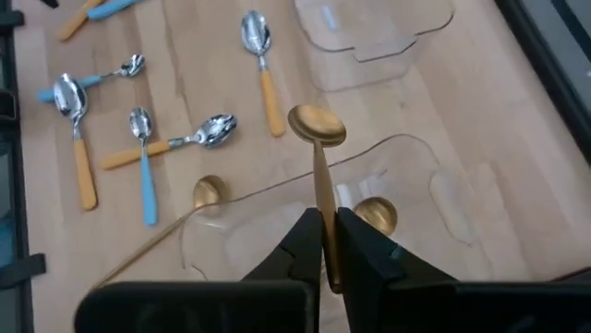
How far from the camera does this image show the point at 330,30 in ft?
1.47

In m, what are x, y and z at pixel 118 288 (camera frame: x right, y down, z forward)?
(-0.021, 0.014, 0.035)

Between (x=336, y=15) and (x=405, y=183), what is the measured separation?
27.4cm

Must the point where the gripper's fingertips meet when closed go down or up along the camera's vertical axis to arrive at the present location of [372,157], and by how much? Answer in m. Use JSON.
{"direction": "up", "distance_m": 0.029}

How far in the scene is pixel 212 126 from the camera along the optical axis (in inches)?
15.31

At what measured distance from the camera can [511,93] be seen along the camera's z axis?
42.5 centimetres

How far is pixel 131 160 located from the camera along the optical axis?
39.1 centimetres

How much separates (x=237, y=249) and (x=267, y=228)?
4.4 cm

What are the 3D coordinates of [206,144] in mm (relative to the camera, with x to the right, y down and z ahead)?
(-123, -28, 395)

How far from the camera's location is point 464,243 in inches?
14.67

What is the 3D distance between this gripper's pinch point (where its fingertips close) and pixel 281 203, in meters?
0.28

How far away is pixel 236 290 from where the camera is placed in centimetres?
3.5

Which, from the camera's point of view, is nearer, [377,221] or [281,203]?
[377,221]

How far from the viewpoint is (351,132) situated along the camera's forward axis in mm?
408

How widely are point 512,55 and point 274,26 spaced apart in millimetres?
359

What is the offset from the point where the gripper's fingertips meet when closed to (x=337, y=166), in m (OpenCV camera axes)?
(0.040, -0.018, 0.287)

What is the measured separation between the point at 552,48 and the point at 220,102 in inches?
19.10

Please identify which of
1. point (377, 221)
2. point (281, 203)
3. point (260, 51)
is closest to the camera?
point (377, 221)

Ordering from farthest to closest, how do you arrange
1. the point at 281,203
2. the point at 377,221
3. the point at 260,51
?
the point at 260,51 → the point at 281,203 → the point at 377,221

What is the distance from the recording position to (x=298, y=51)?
17.24 inches

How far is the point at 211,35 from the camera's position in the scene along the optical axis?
1.452 ft

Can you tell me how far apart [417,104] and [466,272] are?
22.8cm

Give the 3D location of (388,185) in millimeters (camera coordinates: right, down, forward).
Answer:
(116, 26, 390)

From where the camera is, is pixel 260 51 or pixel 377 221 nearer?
pixel 377 221

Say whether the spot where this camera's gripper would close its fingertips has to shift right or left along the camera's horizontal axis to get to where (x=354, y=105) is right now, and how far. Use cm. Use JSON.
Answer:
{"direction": "right", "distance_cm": 6.7}

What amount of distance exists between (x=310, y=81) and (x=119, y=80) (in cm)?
27.3

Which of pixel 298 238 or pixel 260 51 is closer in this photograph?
pixel 298 238
